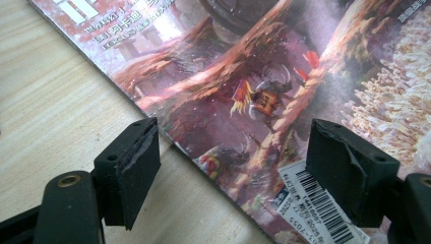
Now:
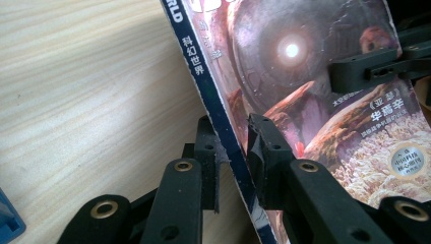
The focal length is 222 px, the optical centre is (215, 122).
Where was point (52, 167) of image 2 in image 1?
[33, 75]
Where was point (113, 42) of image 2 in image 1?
out of view
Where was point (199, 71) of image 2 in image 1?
moved
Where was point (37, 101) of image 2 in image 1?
[15, 16]
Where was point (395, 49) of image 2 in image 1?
moved
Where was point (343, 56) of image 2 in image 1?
moved
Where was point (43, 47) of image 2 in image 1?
out of view
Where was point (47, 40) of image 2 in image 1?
out of view
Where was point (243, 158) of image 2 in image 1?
on the gripper
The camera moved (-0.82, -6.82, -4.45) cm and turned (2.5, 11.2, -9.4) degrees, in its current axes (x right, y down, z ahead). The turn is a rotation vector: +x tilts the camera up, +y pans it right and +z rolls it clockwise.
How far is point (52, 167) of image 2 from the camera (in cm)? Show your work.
Same point in image 1: (33, 75)
Lens distortion: small
With the camera's turn undone = (33, 75) rotated by (-2.5, -11.2, 9.4) degrees = (-39, 38)
Shift in y = 38 - 167 = -129 px
Pixels from centre = 38 - 122 = -84 px
Depth = (focal length * move down - pixels from centre * move ahead) / shift = (222 * (-6.82) - (-84) * (-4.45)) / (-129) = (-1514.04 - 373.8) / (-129) = -1887.84 / (-129) = 14.6 cm
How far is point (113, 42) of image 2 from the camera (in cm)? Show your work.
Same point in image 1: out of view, so can't triangulate
Depth ≈ 21.4 cm
